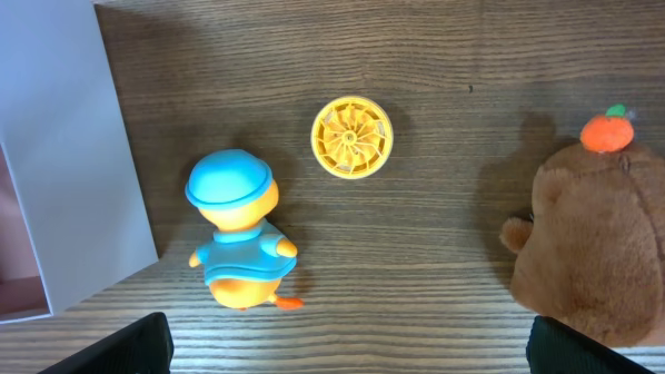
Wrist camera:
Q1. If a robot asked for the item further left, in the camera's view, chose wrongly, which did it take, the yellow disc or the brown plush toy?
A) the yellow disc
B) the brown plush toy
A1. B)

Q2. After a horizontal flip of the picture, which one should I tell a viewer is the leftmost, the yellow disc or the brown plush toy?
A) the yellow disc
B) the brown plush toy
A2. B)

